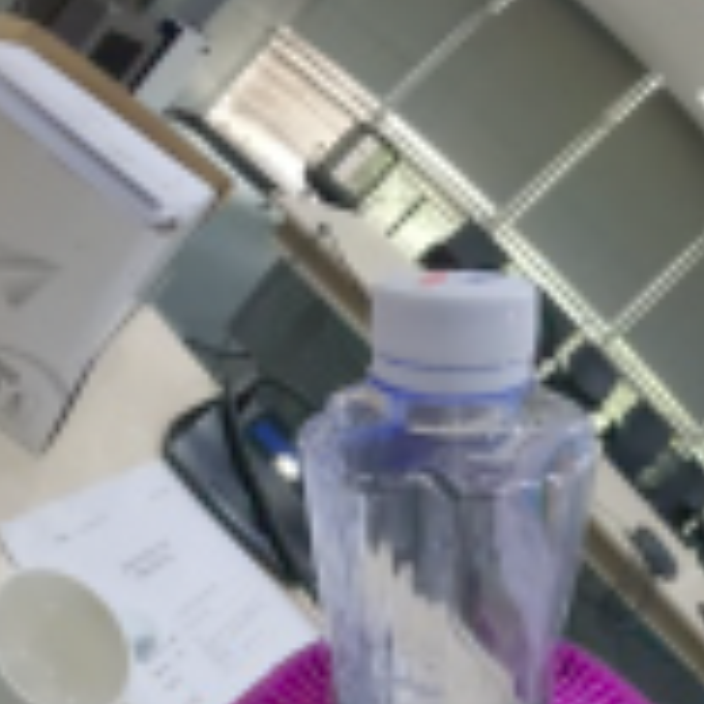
Could you check which is nearer to the camera, the white cardboard box located at column 30, row 199 or the white cup located at column 44, row 680?
=> The closer one is the white cup.
does the spot at pixel column 572, row 192 exceed 8 ft in distance from the camera
(yes/no)
=> Yes
Estimate depth: the spot at pixel column 693, row 111.
=> The depth is 13.6 ft.
Where along the depth axis is the spot at pixel column 605, row 132, counting from the camera?
=> Around 14.8 ft.
